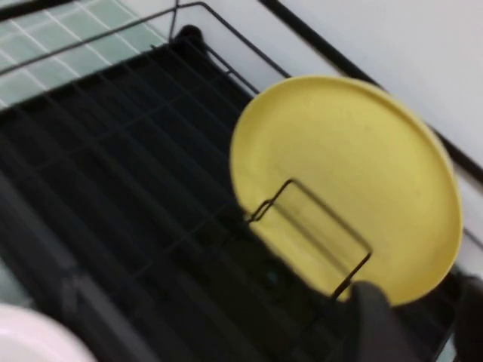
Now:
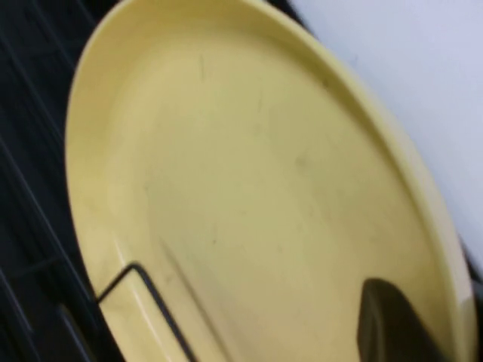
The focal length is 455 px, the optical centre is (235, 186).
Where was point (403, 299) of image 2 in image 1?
on the gripper
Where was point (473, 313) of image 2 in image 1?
on the gripper
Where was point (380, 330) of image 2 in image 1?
on the gripper
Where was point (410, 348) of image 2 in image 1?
on the gripper
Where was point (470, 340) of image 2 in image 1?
on the gripper
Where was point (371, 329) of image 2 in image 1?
on the gripper
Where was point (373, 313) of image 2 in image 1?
on the gripper
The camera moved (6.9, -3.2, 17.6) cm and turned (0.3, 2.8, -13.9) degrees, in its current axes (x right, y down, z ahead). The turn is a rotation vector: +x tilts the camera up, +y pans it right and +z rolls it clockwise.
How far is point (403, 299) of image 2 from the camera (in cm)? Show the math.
In image 1: it moves with the camera, so can't triangulate
Depth ≈ 10.1 cm
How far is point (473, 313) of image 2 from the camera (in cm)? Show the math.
In image 1: it moves with the camera, so can't triangulate
Depth ≈ 10.0 cm
